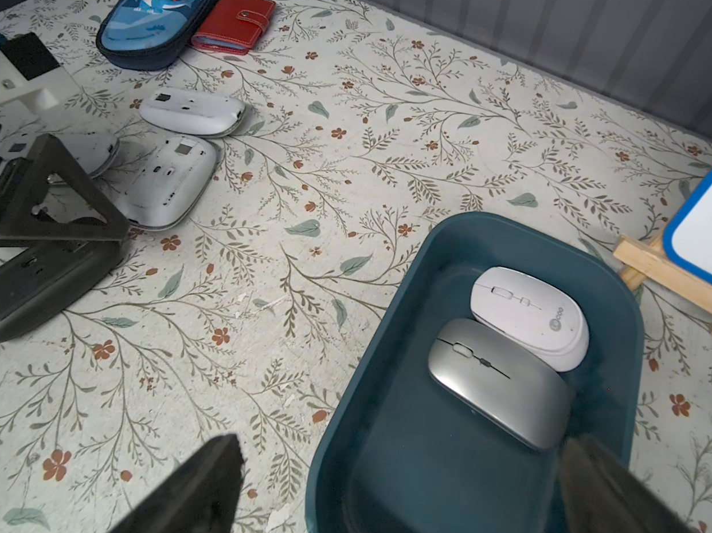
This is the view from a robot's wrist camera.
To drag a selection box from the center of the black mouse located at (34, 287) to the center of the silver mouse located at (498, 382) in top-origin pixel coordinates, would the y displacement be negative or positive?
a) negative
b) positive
b
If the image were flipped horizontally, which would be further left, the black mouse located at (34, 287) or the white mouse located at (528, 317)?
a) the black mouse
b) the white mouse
b
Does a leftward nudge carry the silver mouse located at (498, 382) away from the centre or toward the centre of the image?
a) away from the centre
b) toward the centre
b
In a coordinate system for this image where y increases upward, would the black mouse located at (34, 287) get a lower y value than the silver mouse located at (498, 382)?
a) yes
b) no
b
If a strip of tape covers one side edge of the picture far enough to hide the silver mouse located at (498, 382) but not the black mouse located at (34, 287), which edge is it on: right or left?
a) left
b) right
b
